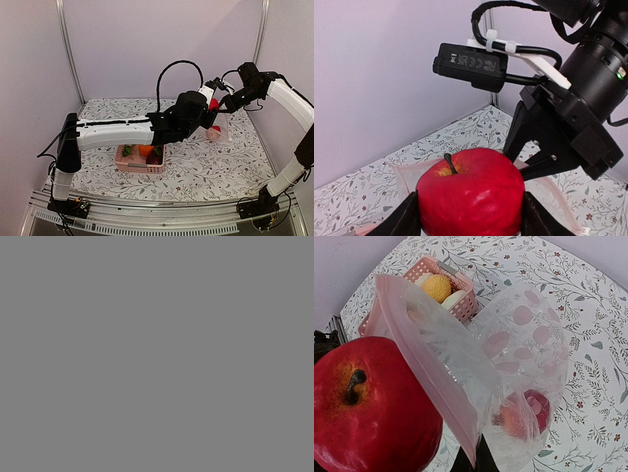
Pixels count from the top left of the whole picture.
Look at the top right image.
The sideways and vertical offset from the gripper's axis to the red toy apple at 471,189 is 0.0 centimeters right and 2.3 centimeters up.
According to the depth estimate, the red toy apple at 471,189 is 7.5 centimeters from the camera.
